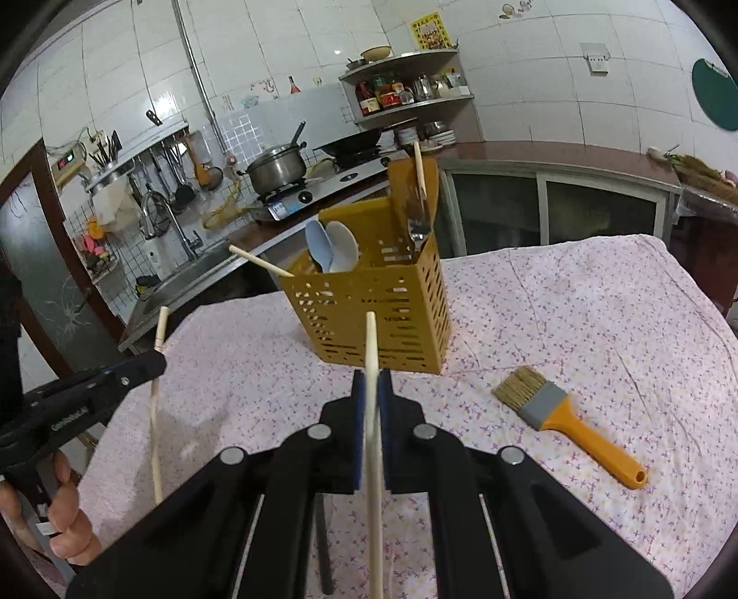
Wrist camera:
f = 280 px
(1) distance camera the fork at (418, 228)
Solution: about 0.260 m
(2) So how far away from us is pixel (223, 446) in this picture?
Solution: about 0.276 m
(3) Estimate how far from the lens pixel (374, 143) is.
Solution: about 1.203 m
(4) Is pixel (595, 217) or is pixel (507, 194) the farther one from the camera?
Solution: pixel (507, 194)
